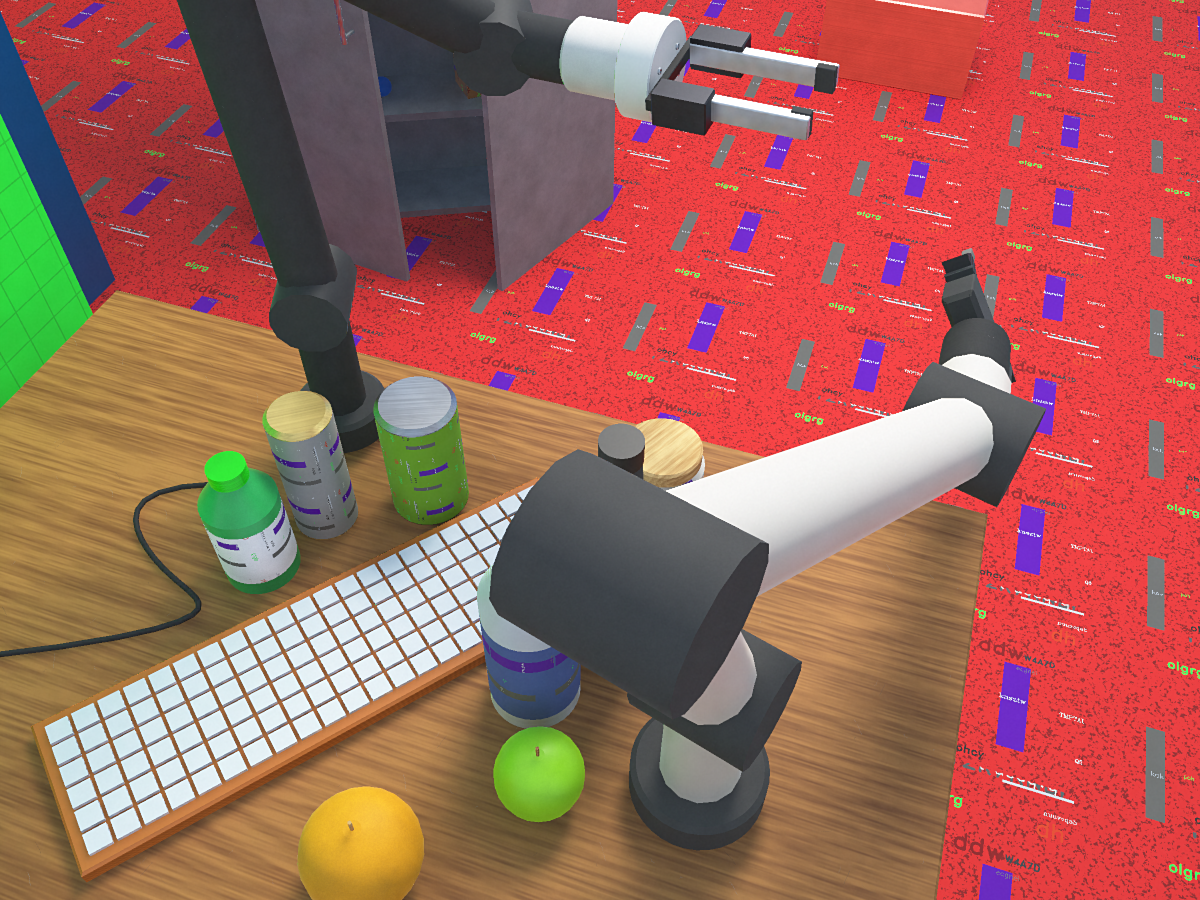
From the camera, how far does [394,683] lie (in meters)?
0.80

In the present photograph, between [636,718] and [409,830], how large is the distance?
0.20 meters

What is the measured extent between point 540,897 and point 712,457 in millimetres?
416

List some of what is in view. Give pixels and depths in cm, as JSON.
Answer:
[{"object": "can", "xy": [422, 449], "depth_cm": 84.4}]

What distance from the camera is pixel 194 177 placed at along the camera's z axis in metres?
2.66

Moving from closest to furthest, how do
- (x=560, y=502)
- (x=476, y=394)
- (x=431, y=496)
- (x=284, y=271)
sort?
(x=560, y=502) → (x=284, y=271) → (x=431, y=496) → (x=476, y=394)

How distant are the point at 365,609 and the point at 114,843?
0.771ft

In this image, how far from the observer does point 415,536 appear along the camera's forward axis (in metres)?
0.92

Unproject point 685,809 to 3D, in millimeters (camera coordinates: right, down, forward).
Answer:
(58, 243, 723)

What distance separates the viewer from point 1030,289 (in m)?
2.41

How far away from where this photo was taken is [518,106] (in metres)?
2.12

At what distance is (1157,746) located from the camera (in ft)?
5.52

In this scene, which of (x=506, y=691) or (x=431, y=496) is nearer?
(x=506, y=691)

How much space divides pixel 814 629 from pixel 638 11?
2803 mm

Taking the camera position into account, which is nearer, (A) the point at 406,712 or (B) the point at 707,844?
(B) the point at 707,844

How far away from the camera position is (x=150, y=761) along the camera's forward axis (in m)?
0.77

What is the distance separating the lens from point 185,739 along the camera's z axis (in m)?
0.77

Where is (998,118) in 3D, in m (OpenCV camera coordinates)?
(1.067, -0.888, 2.867)
